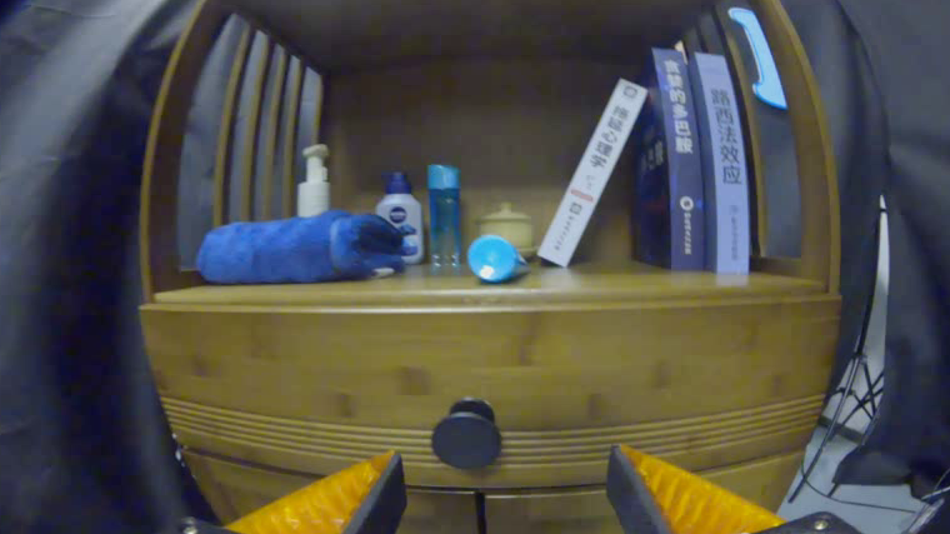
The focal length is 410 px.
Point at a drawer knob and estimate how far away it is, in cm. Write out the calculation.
Pixel: (468, 435)
Edge pixels: (431, 435), (500, 435)
Size in pixels = 500 - 431 = 69 px
Actual size ≈ 3.8 cm
Distance = focal length · actual size / size in pixels = 410 · 3.8 / 69 = 22.6 cm
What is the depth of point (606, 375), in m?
0.233
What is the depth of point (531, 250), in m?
0.496
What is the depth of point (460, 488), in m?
0.249
